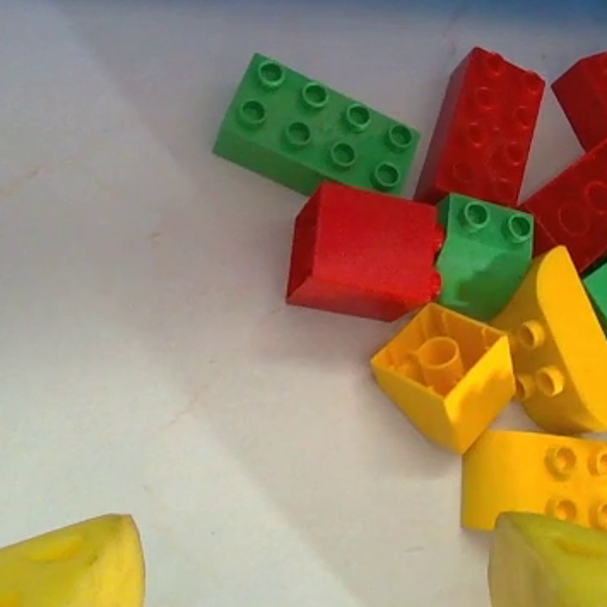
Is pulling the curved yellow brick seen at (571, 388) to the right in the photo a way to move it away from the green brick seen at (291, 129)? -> Yes
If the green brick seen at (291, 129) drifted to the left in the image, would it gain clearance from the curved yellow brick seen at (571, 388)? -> Yes
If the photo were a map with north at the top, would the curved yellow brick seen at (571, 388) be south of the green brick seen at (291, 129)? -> Yes
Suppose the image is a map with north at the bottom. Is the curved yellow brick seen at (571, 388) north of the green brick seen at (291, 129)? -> Yes
